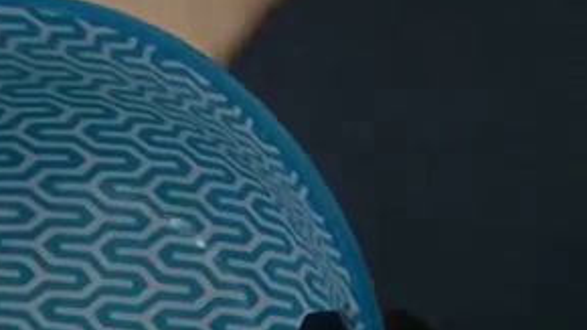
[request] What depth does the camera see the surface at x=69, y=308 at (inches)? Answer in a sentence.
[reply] Looking through the camera, the surface at x=69, y=308 is about 4.9 inches away.
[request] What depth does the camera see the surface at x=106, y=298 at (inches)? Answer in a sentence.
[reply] Looking through the camera, the surface at x=106, y=298 is about 4.9 inches away.
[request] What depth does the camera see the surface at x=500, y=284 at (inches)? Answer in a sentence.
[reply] Looking through the camera, the surface at x=500, y=284 is about 9.2 inches away.
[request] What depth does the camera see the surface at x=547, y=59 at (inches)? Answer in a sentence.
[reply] Looking through the camera, the surface at x=547, y=59 is about 10.0 inches away.
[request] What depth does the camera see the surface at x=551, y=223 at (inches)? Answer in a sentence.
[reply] Looking through the camera, the surface at x=551, y=223 is about 9.3 inches away.
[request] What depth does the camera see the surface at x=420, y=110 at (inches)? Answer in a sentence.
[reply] Looking through the camera, the surface at x=420, y=110 is about 10.3 inches away.
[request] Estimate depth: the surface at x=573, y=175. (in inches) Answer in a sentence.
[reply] The distance between the lens and the surface at x=573, y=175 is 9.4 inches.
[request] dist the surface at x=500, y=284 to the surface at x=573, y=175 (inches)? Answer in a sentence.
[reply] A string stretched from the surface at x=500, y=284 to the surface at x=573, y=175 would measure 1.9 inches.
